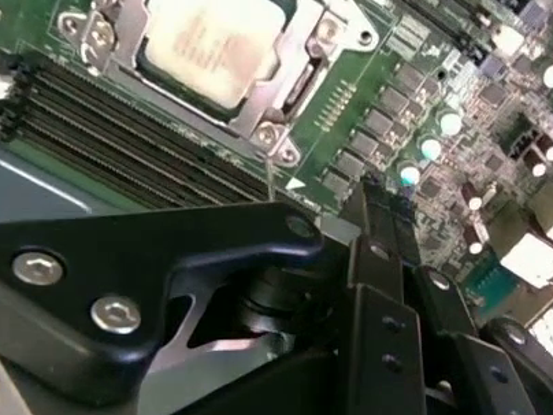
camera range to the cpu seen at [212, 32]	201 millimeters
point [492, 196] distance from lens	221 millimeters
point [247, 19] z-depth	198 millimeters
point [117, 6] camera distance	205 millimeters
